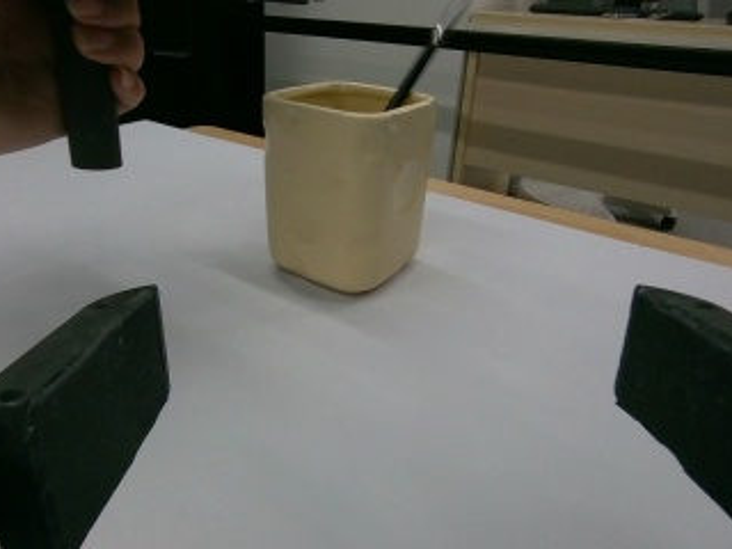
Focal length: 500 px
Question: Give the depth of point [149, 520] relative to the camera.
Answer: Close to 6.7 inches.

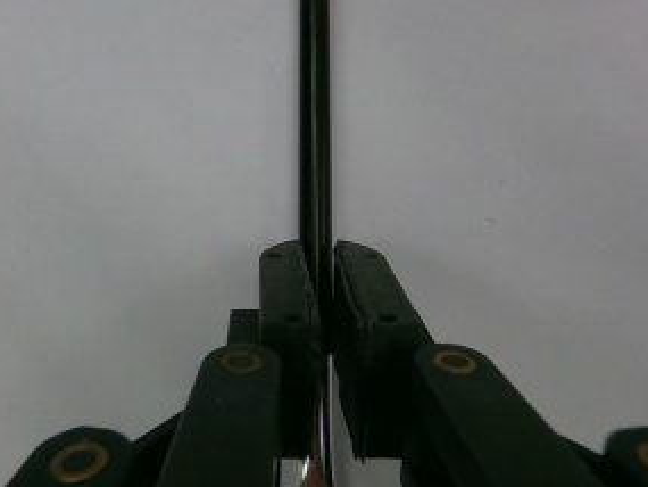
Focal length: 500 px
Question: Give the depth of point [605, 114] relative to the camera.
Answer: Close to 4.9 inches.

